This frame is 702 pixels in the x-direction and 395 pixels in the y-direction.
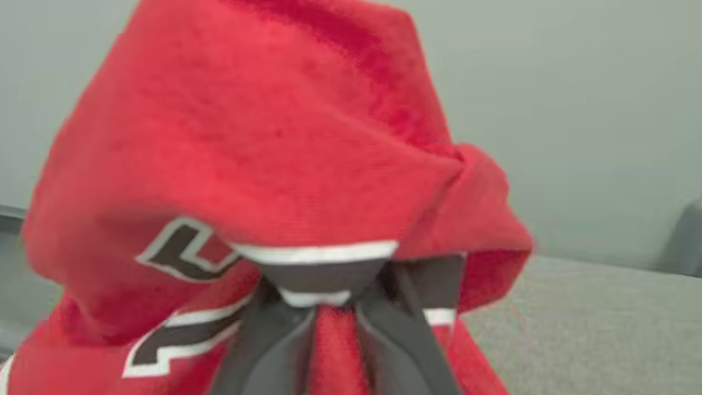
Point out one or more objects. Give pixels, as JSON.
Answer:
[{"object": "garment", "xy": [262, 121]}]

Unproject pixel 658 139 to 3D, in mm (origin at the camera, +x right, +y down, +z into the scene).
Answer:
(302, -57, 551)

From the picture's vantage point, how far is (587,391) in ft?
0.83

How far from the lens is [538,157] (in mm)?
587

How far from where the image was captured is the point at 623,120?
0.55m

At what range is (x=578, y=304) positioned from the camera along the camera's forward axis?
0.970 ft

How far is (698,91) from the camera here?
0.51 meters

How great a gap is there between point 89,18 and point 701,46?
2.005ft

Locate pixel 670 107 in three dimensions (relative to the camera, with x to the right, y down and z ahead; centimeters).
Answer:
(30.1, -8.5, 52.9)

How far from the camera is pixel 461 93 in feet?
1.84

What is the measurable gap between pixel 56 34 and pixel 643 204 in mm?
685

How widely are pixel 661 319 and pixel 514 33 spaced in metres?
0.31

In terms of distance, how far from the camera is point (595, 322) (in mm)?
285

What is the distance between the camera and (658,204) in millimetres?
594

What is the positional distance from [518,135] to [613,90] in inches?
3.79
